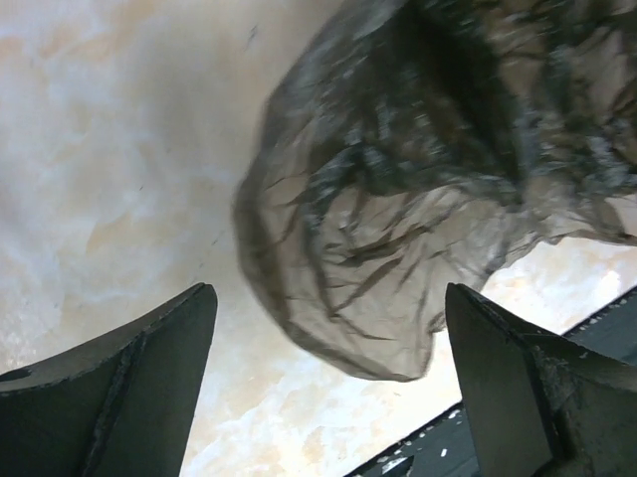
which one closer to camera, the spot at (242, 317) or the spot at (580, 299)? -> spot at (242, 317)
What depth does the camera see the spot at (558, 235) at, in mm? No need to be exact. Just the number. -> 253
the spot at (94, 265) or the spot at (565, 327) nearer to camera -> spot at (94, 265)
